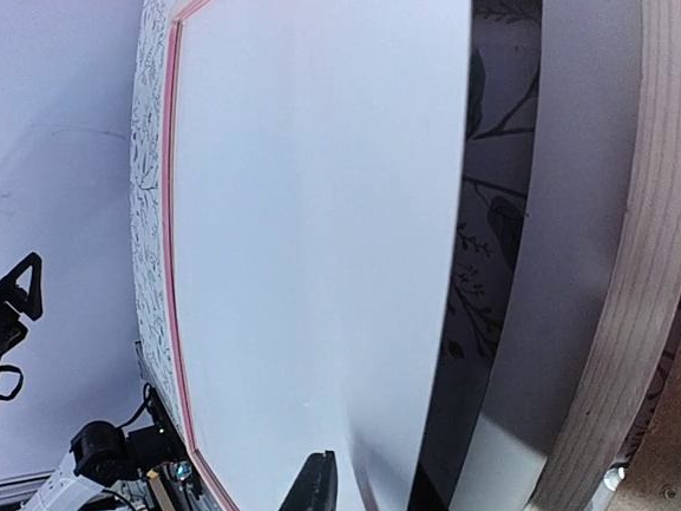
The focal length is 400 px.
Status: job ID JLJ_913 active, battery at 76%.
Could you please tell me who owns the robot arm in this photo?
Sorry, the photo can't tell me that.
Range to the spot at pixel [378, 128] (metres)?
0.124 m.
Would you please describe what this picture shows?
It shows a large, smooth white surface with pinkish-red edging, with patterned wallpaper behind it, pale wood on the right, and black and white robotic parts at the lower left.
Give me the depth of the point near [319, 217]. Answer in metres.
0.156 m.
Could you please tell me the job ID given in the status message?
The job ID is JLJ_913.
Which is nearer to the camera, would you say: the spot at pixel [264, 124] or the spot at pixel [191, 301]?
The spot at pixel [264, 124].
